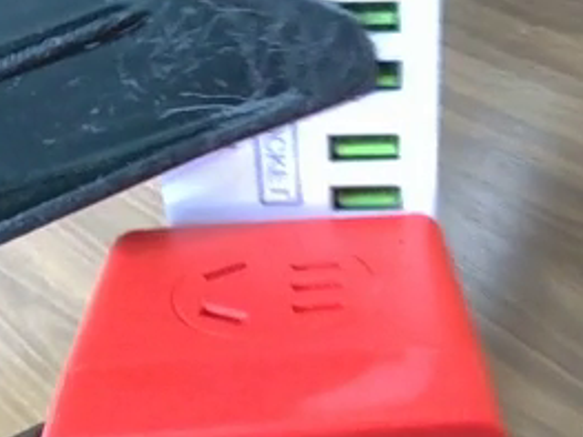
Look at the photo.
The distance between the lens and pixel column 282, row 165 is 151 mm.
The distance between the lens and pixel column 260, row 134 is 142 mm.
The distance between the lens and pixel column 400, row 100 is 146 mm.
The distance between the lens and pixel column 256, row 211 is 155 mm.
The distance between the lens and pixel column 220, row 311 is 130 mm.
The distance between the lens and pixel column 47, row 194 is 147 mm.
